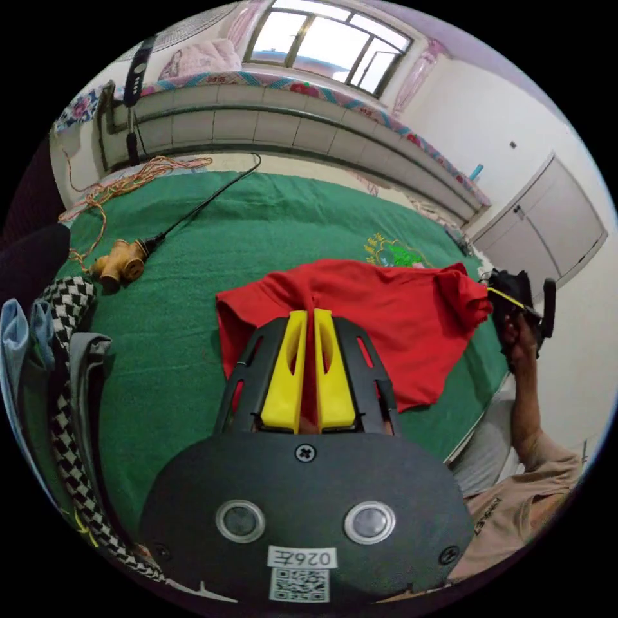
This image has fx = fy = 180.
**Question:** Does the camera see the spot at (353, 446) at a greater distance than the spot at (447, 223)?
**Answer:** No.

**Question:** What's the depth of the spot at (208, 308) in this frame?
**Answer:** In this image, the depth of the spot at (208, 308) is roughly 8.8 inches.

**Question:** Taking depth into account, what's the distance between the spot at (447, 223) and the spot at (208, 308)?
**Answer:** Measured in 3D, the distance from the spot at (447, 223) to the spot at (208, 308) is 48.7 inches.

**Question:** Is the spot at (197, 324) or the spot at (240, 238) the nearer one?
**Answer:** The nearer to the camera, of the spot at (197, 324) and the spot at (240, 238), is the spot at (197, 324).

